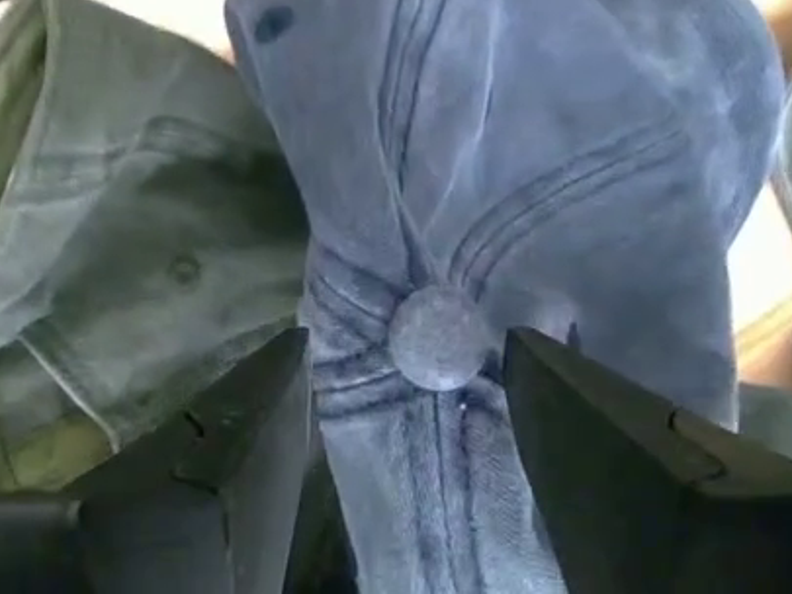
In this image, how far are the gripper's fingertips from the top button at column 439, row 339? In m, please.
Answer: 0.012 m
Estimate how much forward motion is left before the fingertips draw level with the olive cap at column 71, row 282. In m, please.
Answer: 0.056 m
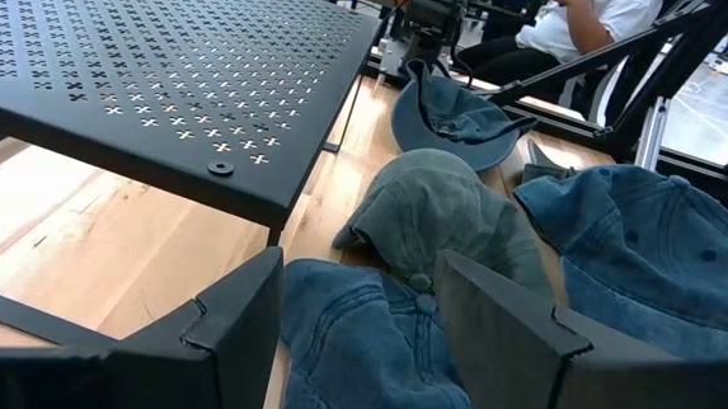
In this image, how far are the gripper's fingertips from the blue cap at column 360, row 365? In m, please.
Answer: 0.136 m
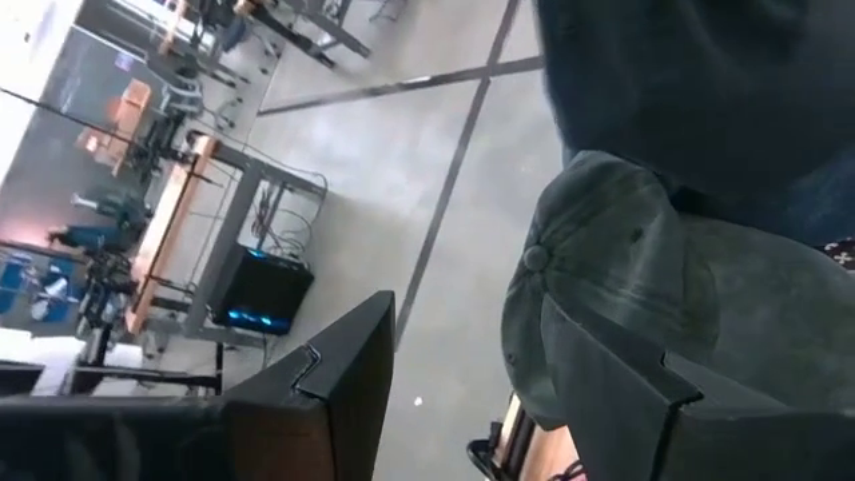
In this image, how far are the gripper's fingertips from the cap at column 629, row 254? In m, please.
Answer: 0.185 m
